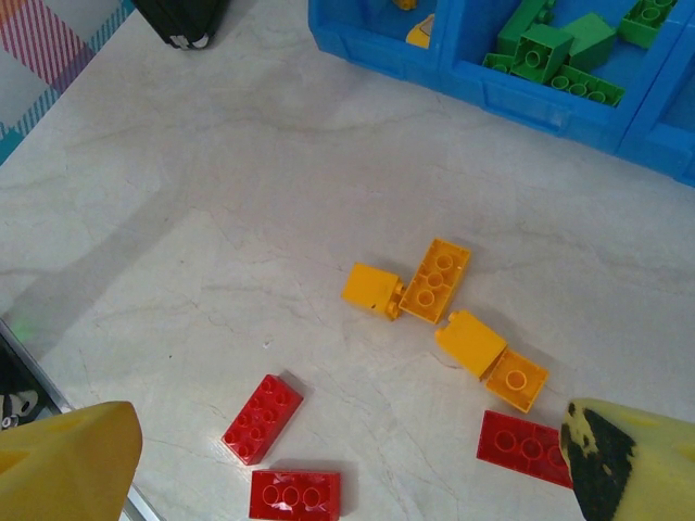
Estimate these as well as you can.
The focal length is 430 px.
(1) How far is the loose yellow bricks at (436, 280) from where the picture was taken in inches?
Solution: It's 13.0 in away.
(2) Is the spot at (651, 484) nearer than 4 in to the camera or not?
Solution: Yes
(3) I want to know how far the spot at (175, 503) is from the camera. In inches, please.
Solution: The camera is 13.8 in from the spot at (175, 503).
